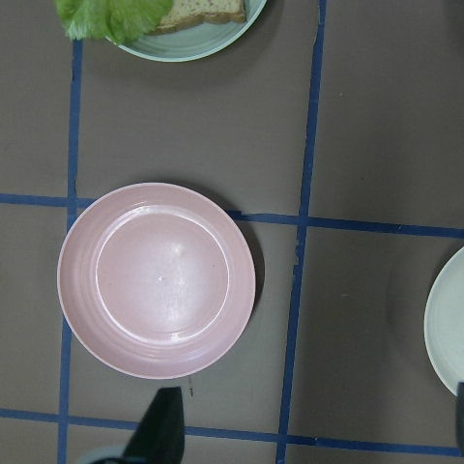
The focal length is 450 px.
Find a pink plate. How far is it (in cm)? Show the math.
Position in the image: (158, 275)
Edge pixels: (57, 281), (254, 281)
Span in the image = 254 - 57 = 197 px
Physical span: about 20.2 cm
Distance = focal length * physical span / span in the image = 450 * 20.2 / 197 = 46.1 cm
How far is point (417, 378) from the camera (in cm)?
48.8
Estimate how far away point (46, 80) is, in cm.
45.9
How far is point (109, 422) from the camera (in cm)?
49.8
